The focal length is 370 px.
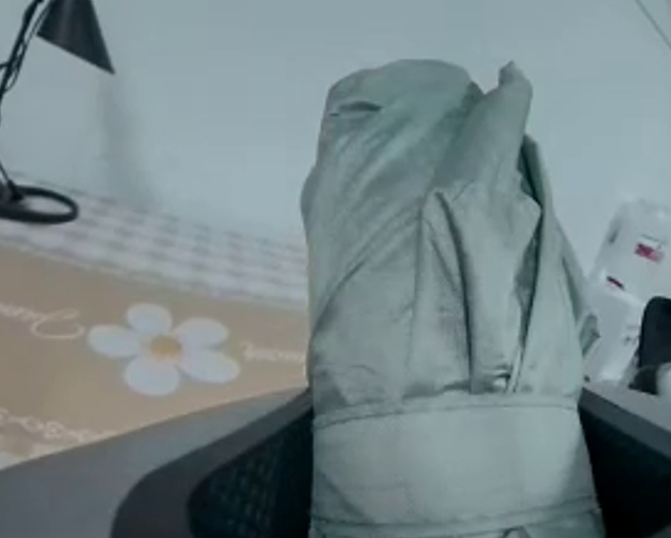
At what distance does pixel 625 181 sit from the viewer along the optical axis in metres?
1.29

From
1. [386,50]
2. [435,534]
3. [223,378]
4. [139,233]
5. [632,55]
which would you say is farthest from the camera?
[632,55]

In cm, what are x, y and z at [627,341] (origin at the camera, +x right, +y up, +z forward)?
(124.1, -37.9, 132.1)

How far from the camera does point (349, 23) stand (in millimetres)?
820

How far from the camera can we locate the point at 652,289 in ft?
4.20

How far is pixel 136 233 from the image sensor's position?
0.72 meters

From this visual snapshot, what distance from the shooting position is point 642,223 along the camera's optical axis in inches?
49.06

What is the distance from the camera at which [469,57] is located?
92.1 cm

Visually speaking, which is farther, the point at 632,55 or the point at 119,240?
the point at 632,55

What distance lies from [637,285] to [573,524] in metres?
1.72

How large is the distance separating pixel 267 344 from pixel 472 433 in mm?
494

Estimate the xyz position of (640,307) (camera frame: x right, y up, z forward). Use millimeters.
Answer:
(1289, -224, 1282)

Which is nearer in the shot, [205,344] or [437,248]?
[437,248]

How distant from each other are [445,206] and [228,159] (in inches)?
35.08

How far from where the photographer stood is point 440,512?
0.254 feet

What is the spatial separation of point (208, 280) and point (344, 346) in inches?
23.66

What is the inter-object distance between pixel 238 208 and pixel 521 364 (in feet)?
3.06

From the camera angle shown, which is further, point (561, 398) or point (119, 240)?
point (119, 240)

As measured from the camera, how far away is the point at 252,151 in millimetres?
904

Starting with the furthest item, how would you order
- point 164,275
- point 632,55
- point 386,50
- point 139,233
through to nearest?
point 632,55 → point 386,50 → point 139,233 → point 164,275

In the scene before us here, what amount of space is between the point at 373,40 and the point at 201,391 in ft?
2.85

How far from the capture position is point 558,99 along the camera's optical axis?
1045mm

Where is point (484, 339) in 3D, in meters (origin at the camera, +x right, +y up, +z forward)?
(0.034, -0.017, 0.082)
